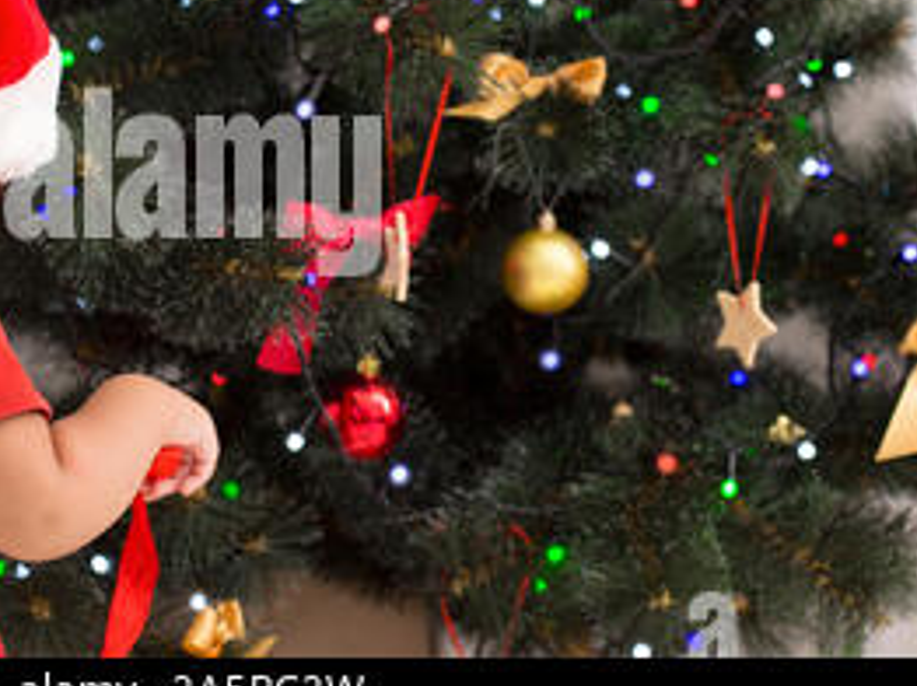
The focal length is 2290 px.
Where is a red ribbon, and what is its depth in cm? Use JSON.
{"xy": [138, 568], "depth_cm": 133.0}
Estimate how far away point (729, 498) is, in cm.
157.5
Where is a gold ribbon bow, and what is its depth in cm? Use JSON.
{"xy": [523, 85], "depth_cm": 152.8}
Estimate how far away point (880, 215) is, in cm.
174.3
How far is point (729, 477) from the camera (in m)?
1.585
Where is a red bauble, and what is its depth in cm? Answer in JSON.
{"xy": [369, 414], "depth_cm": 161.0}
